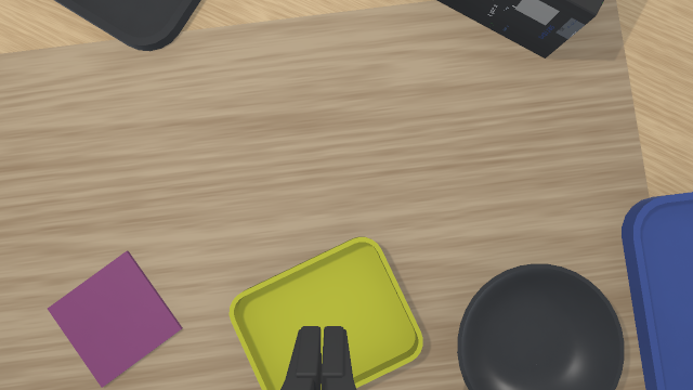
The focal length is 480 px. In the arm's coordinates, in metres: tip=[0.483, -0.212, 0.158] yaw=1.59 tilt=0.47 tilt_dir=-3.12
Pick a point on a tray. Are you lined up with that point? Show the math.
Tray: pixel (324, 299)
Where the gripper would land: (334, 284)
Error right in the picture: about -0.008 m
Error up in the picture: about -0.011 m
Picture right, in the arm's axes = (cos(yaw), sin(yaw)) = (cos(1.59), sin(1.59)) = (-0.019, 1.000)
Picture up, in the arm's axes = (-sin(yaw), cos(yaw)) = (-1.000, -0.019)
Move = error right * picture right + error up * picture up = -0.008 * (-0.019, 1.000) + (-0.011) * (-1.000, -0.019) = (0.011, -0.008) m
Target = tip + move = (0.483, -0.212) + (0.011, -0.008) = (0.494, -0.220) m
Distance to move = sqrt(0.011^2 + (-0.008)^2) = 0.014 m
Lined up (within 0.02 m)? 0.014 < 0.02, so yes
